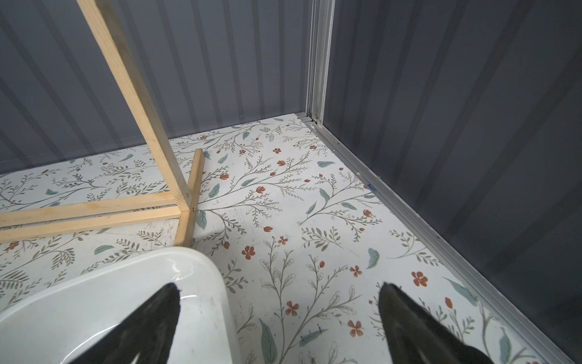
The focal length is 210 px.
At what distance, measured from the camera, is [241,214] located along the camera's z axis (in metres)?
0.306

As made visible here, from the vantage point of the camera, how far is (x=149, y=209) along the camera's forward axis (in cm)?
27.1

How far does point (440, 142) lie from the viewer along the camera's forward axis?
293mm

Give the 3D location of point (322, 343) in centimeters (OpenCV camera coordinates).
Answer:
(2.9, 14.1, 19.7)

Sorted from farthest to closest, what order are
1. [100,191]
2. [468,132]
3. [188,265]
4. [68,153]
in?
[68,153]
[100,191]
[468,132]
[188,265]

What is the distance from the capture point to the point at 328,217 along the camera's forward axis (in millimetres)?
306

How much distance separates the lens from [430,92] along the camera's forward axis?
11.41 inches

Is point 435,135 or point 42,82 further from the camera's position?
point 42,82

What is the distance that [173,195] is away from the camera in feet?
0.829

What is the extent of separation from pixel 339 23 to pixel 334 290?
0.471m

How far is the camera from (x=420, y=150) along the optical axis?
0.326m

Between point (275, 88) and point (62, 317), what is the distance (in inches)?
20.02

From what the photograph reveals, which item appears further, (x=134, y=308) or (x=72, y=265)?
(x=72, y=265)

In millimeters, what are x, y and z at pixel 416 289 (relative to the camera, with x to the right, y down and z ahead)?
(139, 112, 237)

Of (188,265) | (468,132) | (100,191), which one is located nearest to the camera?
(188,265)

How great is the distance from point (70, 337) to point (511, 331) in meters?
0.402

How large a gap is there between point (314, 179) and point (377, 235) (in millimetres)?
134

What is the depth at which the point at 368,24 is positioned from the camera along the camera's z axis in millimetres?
359

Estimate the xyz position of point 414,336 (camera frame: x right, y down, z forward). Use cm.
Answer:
(4.3, 5.1, 7.5)

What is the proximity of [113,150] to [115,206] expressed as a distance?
0.930ft

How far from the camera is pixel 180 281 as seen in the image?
0.612ft

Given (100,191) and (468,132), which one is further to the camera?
(100,191)

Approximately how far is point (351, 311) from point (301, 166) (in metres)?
0.235
